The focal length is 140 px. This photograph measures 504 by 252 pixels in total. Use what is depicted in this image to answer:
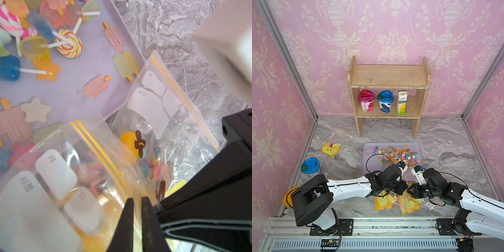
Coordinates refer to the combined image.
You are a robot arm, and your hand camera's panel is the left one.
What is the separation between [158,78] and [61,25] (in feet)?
0.362

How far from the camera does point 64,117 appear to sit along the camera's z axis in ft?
0.482

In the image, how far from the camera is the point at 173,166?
0.195 meters

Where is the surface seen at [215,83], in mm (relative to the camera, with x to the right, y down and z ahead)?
(199, -87, 294)

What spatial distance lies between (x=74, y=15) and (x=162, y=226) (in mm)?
196

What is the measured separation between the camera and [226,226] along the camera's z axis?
6.8cm

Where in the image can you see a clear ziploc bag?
(51, 187)

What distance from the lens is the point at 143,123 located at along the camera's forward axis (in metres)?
0.138

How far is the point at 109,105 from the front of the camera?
0.560 feet

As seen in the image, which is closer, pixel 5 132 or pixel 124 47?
pixel 5 132

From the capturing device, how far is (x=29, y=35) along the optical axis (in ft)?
0.449

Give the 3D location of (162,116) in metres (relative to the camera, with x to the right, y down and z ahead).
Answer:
(0.041, -0.011, 0.153)

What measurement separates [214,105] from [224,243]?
0.255 meters

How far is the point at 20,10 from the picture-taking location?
0.126 m

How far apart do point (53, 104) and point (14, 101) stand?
28 mm

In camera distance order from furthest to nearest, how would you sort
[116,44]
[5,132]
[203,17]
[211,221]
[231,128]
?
[203,17] → [116,44] → [5,132] → [231,128] → [211,221]

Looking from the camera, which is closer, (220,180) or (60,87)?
(220,180)

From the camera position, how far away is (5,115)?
12.4cm
